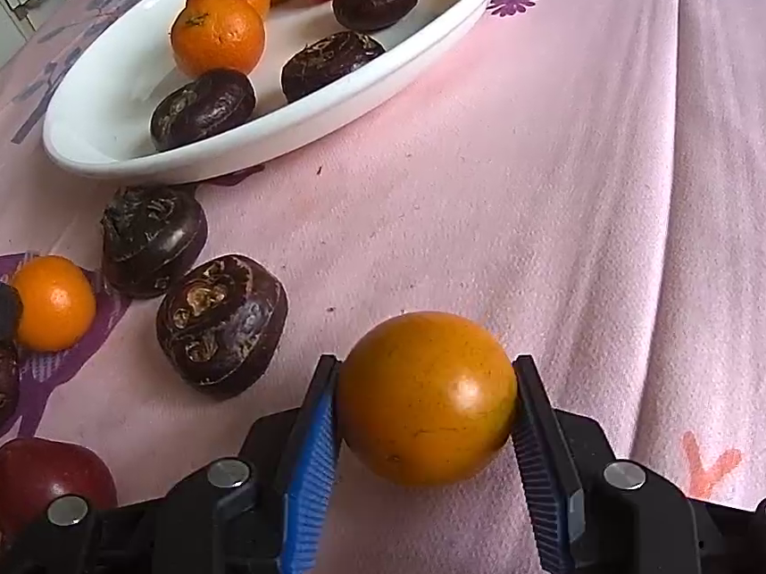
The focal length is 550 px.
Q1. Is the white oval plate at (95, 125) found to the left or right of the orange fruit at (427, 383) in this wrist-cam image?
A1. left

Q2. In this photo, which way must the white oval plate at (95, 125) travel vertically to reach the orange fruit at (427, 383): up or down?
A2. down

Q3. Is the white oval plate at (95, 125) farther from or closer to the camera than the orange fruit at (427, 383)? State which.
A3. farther

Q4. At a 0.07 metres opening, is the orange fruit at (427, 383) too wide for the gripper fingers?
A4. no

